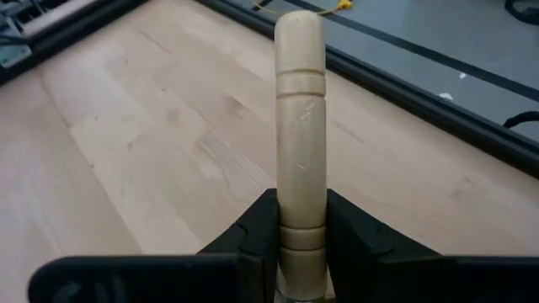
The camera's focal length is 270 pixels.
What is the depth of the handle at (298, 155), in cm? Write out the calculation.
Real size ≈ 1.7 cm
Opposite edges: (276, 156), (326, 155)
Apparent size = sqrt((326 - 276)^2 + (156 - 155)^2) = 50 px
Distance = focal length * real size / apparent size = 270 * 1.7 / 50 = 9.2 cm
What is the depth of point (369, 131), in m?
0.293
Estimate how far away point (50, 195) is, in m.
0.321
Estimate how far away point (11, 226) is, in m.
0.306
